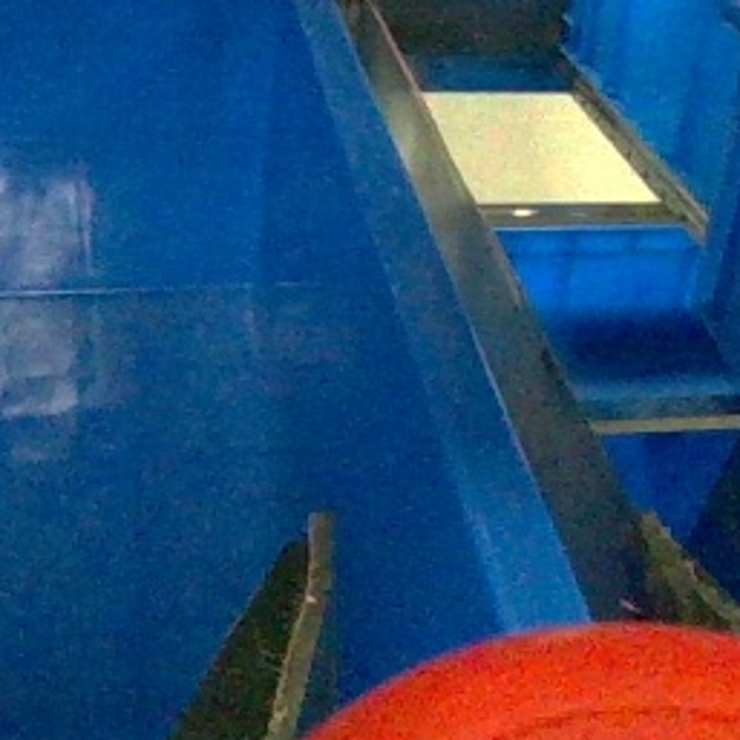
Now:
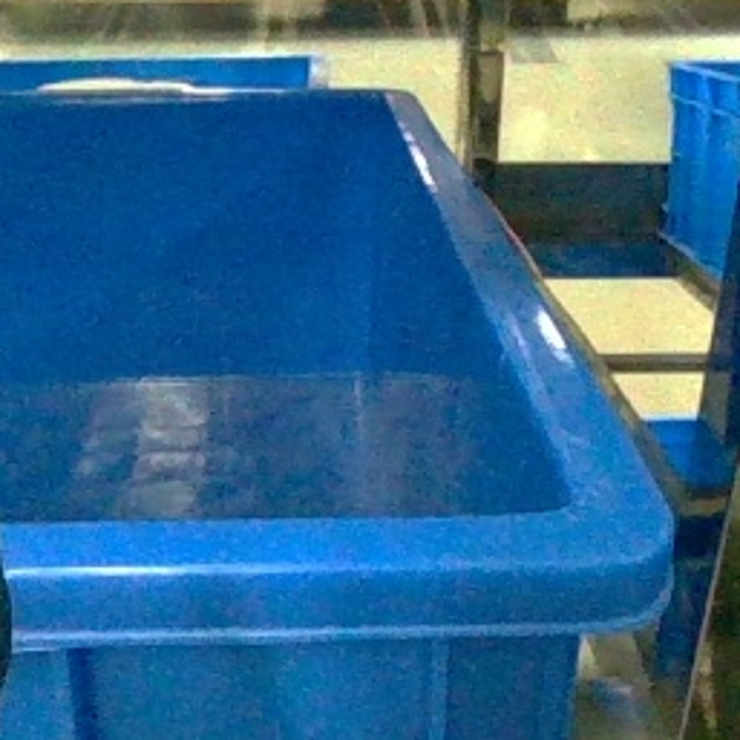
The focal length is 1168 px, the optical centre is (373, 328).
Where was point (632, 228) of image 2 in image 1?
[527, 38]
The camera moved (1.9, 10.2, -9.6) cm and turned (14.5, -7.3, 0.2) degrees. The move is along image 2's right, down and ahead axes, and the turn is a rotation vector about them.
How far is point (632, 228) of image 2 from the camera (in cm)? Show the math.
Match in image 1: (527, 38)
Lens distortion: small
With the camera's turn undone = (527, 38) rotated by (-14.5, 7.3, -0.2) degrees = (675, 336)
Parallax in y = 336 − 228 = 108 px
Pixels from centre = 336 − 328 = 8 px
Depth = (focal length × move down − pixels from centre × move ahead) ÷ parallax = (1168 × 10.2 − 8 × (-9.6)) ÷ 108 = (11913.6 − (-76.8)) ÷ 108 = 11990.4 ÷ 108 = 111.0 cm
